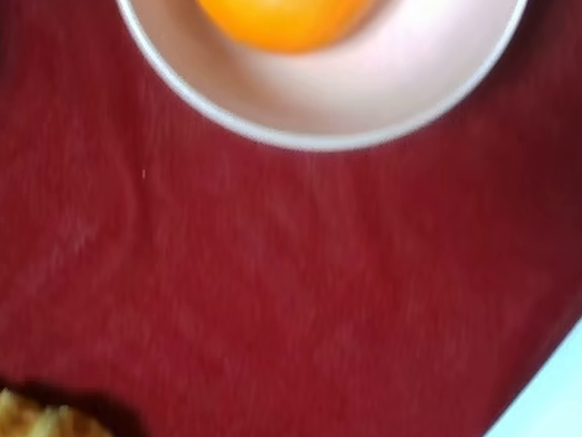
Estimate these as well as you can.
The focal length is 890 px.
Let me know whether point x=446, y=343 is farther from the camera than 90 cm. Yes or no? no
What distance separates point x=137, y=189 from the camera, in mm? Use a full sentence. The distance from the camera to point x=137, y=189 is 393 mm.
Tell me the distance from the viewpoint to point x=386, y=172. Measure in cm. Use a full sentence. The distance from the camera to point x=386, y=172 is 39.6 cm.
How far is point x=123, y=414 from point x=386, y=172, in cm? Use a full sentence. The direct distance between point x=123, y=414 and point x=386, y=172 works out to 16.0 cm.
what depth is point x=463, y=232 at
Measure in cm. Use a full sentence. From the lens, point x=463, y=232 is about 39.9 cm away.
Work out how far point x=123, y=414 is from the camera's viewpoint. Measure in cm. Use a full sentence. The camera is separated from point x=123, y=414 by 40.1 cm.
